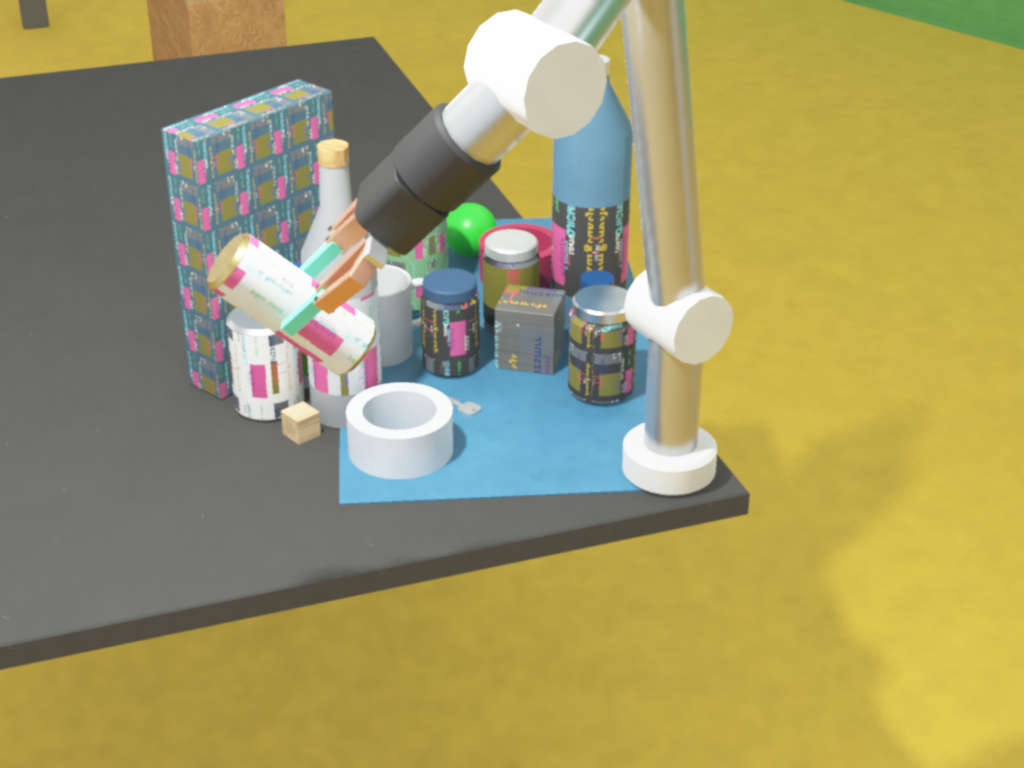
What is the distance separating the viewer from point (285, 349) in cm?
171.9

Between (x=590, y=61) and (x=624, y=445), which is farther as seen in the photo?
(x=624, y=445)

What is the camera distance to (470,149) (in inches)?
47.34

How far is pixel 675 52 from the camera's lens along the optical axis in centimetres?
140.3

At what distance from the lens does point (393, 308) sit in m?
1.820

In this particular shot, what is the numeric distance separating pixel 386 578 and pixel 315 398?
0.880 feet

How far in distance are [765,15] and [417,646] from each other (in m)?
3.115

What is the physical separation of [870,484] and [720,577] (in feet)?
1.298

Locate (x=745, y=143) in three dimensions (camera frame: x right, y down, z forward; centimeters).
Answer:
(59.3, -61.1, 424.1)

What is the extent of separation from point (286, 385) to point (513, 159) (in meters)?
2.485

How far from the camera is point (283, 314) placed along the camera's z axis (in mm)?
1306

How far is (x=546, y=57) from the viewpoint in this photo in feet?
3.747

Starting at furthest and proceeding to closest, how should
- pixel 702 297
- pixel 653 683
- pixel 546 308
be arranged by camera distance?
pixel 653 683, pixel 546 308, pixel 702 297

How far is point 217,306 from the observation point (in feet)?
5.704

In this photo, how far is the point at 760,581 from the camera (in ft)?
8.822

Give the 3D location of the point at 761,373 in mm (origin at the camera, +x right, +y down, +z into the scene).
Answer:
(486, -20, 3255)

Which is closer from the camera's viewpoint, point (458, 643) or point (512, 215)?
point (512, 215)
